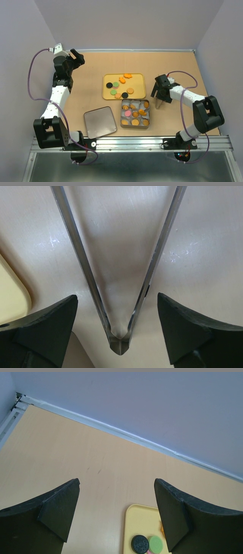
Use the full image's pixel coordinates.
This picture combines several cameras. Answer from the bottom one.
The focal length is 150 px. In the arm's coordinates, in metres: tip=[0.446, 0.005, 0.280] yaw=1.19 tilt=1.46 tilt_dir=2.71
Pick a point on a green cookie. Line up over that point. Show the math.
Green cookie: at (156, 544)
Going straight down, the gripper lands at: (75, 525)
Offset right in the picture ≈ 0.218 m
Offset up in the picture ≈ -0.038 m
Picture right, in the arm's axes = (cos(yaw), sin(yaw)) = (cos(1.19), sin(1.19)) = (0.372, 0.928)
Picture up, in the arm's axes = (-sin(yaw), cos(yaw)) = (-0.928, 0.372)
Move = offset right * picture right + offset up * picture up = 0.218 * (0.372, 0.928) + (-0.038) * (-0.928, 0.372) = (0.116, 0.188) m
Target = tip + move = (0.446, 0.005) + (0.116, 0.188) = (0.562, 0.193) m
Length of the move = sqrt(0.116^2 + 0.188^2) = 0.221 m
Lined up to begin with (within 0.02 m)? 0.221 >= 0.02, so no
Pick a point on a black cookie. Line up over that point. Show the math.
Black cookie: at (139, 543)
Going straight down, the gripper lands at: (75, 525)
Offset right in the picture ≈ 0.166 m
Offset up in the picture ≈ -0.037 m
Picture right, in the arm's axes = (cos(yaw), sin(yaw)) = (cos(1.19), sin(1.19)) = (0.372, 0.928)
Picture up, in the arm's axes = (-sin(yaw), cos(yaw)) = (-0.928, 0.372)
Move = offset right * picture right + offset up * picture up = 0.166 * (0.372, 0.928) + (-0.037) * (-0.928, 0.372) = (0.096, 0.140) m
Target = tip + move = (0.446, 0.005) + (0.096, 0.140) = (0.542, 0.145) m
Length of the move = sqrt(0.096^2 + 0.140^2) = 0.170 m
Lined up to begin with (within 0.02 m)? 0.170 >= 0.02, so no
